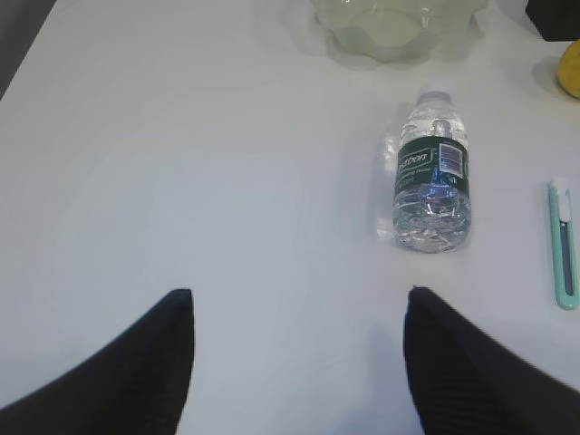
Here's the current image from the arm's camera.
Question: How distant is the spot at (511, 77) from the spot at (93, 239)?
1: 0.891 meters
2: 0.475 meters
Answer: 2

Question: As seen in the photo, which lies farther from the camera: the spot at (536, 74) or the spot at (260, 248)?
1: the spot at (260, 248)
2: the spot at (536, 74)
Answer: 2

Question: Length of the straight line joining the spot at (548, 185) and the spot at (260, 248)?
1: 0.274 meters
2: 0.430 meters
Answer: 1

Question: Figure out whether the spot at (511, 77) or the spot at (521, 412) is nearer the camera.
1: the spot at (511, 77)
2: the spot at (521, 412)
Answer: 2

Question: Say how far the spot at (372, 321) is from the spot at (536, 74).
1: 1.360 meters
2: 0.567 meters
3: 0.878 meters
4: 0.366 meters
Answer: 4

Question: Looking at this photo, what's the depth of the spot at (372, 321)?
1: 0.171 meters
2: 0.043 meters
3: 0.342 meters
4: 0.085 meters
Answer: 3

Question: At what distance from the camera does the spot at (93, 239) appear?
1: 0.766 meters
2: 0.392 meters
3: 0.200 meters
4: 0.102 meters
Answer: 2

